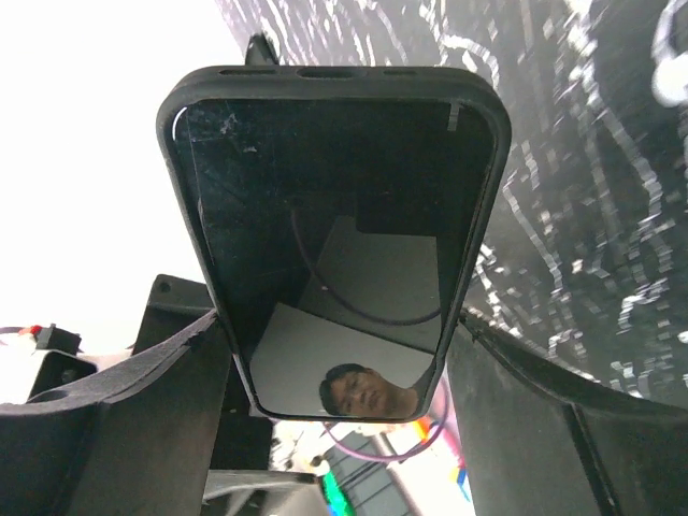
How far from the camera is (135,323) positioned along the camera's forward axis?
0.782 meters

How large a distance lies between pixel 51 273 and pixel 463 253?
2.666 feet

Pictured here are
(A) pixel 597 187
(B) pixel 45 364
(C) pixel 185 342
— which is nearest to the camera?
(C) pixel 185 342

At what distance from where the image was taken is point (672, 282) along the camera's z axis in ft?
0.539

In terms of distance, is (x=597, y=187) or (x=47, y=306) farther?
(x=47, y=306)

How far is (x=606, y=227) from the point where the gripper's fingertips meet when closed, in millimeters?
123

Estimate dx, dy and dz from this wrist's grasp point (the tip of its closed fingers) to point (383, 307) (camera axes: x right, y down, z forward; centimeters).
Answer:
(1.3, -0.7, -2.7)

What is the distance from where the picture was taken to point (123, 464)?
7.3cm

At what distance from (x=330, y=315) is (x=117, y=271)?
742mm

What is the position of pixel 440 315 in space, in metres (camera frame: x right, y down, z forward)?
(0.028, 0.016, 0.124)

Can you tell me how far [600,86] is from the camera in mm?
147

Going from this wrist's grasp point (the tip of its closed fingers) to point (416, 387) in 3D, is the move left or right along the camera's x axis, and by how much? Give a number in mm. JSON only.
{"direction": "right", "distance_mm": 27}

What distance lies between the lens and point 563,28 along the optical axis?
0.484 feet

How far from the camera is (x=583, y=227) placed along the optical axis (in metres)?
0.192

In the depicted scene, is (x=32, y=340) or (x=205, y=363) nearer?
(x=205, y=363)

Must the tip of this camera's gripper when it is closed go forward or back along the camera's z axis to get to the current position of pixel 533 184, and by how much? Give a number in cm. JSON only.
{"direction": "forward", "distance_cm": 5.9}

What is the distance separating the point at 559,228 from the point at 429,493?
264.7 centimetres

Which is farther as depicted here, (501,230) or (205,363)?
(501,230)

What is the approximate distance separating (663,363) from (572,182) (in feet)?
0.313

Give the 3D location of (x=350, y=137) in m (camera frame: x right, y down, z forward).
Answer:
(0.001, -0.026, 0.087)

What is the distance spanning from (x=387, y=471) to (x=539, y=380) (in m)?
2.901

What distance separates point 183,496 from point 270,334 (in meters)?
0.050

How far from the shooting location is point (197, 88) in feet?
0.269

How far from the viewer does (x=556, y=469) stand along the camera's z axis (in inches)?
2.78

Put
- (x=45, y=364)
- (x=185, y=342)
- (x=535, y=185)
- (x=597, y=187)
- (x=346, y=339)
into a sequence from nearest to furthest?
(x=185, y=342)
(x=346, y=339)
(x=597, y=187)
(x=535, y=185)
(x=45, y=364)

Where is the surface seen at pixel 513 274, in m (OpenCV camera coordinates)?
(0.110, 0.008, 0.273)

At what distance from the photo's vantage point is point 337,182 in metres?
0.095
